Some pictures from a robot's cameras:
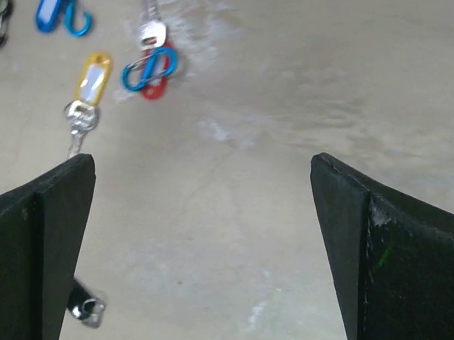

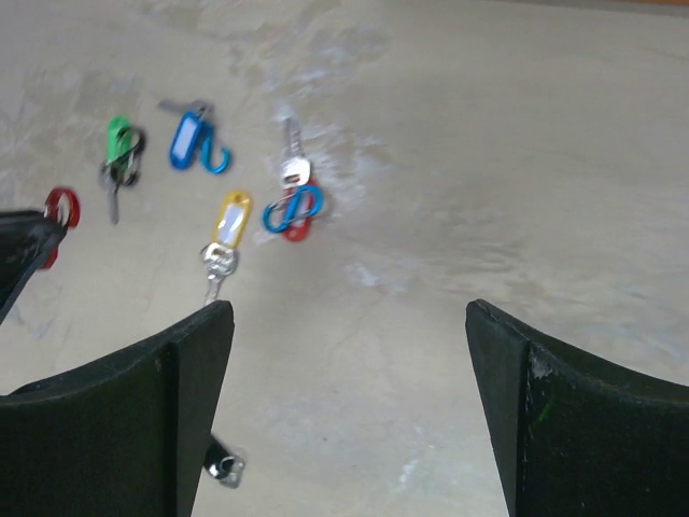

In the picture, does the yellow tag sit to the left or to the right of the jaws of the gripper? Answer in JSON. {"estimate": "left"}
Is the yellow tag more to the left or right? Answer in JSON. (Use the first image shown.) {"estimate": "left"}
